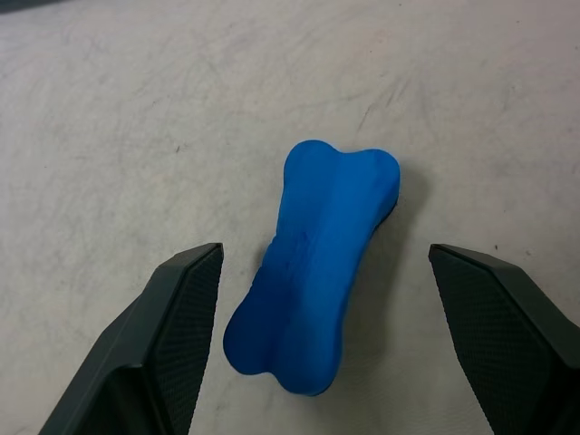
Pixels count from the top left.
**I need to know if the eraser at pixel column 317, row 258 is closer than 20 cm to the camera.**
Yes

**What depth does the camera see the spot at pixel column 457, row 68 at?**
~13.5 cm

**Tell me which of the spot at pixel column 323, row 184 and the spot at pixel column 421, row 117 is more distant from the lens.**
The spot at pixel column 421, row 117

**am i right that the spot at pixel column 148, row 402 is further from camera than the spot at pixel column 121, row 159**
No

**distance camera the spot at pixel column 117, row 52**
~17.9 cm

